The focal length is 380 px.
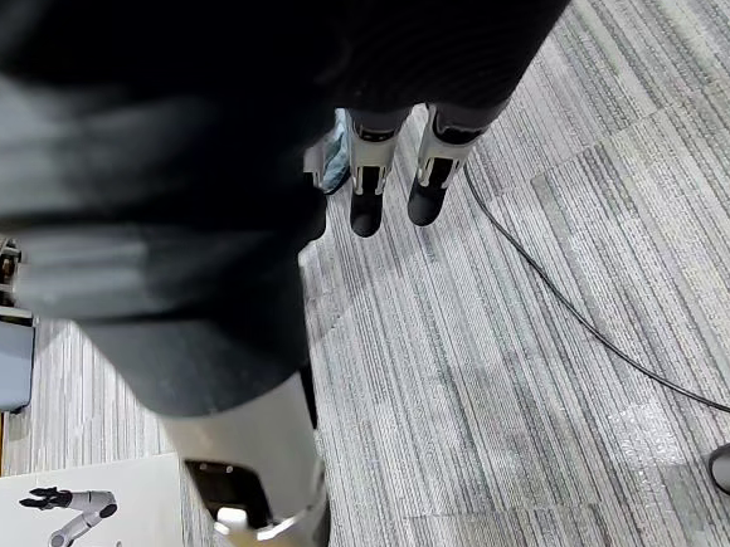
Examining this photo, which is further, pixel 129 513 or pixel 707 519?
pixel 129 513

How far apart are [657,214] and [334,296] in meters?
0.57

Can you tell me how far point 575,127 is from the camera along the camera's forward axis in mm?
660

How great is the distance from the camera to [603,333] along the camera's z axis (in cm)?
57.1

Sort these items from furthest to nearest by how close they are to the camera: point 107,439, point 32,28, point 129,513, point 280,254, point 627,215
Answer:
point 107,439
point 129,513
point 627,215
point 280,254
point 32,28

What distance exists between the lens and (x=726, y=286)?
1.704 feet

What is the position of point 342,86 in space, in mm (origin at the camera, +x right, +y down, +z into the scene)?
(-4, -33, 69)

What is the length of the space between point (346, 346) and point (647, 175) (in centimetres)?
58.0

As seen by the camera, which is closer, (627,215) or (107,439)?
(627,215)

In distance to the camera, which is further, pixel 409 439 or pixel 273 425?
pixel 409 439

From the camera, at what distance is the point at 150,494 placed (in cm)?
93.1

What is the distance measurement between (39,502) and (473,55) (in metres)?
1.14

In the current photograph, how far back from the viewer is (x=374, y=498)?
0.69 m

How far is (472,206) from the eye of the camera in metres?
0.72

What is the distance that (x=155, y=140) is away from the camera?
4.4 cm

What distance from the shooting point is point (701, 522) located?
0.46 m

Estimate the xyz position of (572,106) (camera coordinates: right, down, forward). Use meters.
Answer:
(0.344, -0.279, 0.670)

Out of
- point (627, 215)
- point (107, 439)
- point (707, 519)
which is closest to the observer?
point (707, 519)

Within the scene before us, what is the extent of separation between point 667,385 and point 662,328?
0.08 meters

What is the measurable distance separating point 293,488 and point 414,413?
0.65m

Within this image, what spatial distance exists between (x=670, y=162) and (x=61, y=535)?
134.6 cm

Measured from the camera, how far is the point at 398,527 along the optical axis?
2.143ft

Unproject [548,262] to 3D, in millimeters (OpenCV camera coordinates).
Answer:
(295, -18, 635)
